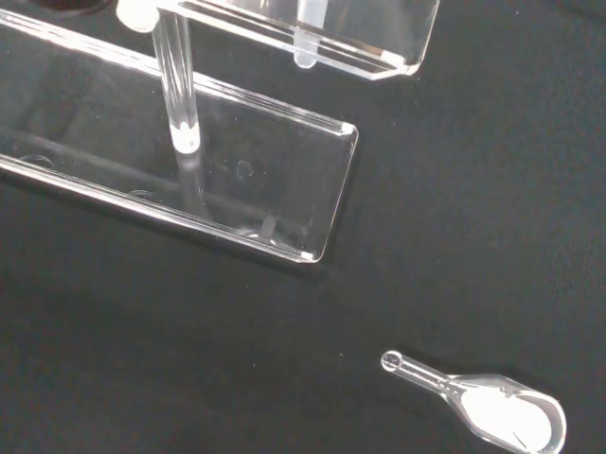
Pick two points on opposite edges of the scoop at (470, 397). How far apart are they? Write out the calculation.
Physical size: about 10.6 cm
Endpoints: (382, 359), (565, 439)
Size in pixels = sqrt((565 - 382)^2 + (439 - 359)^2) = 200 px
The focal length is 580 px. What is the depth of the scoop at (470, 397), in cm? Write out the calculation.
Distance from the camera = focal length * physical size / size in pixels = 580 * 10.6 / 200 = 30.7 cm
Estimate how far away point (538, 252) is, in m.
0.37
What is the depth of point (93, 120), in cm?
35.5
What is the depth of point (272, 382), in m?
0.32
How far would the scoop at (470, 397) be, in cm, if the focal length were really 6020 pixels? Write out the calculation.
Distance from the camera = focal length * physical size / size in pixels = 6020 * 10.6 / 200 = 319.1 cm
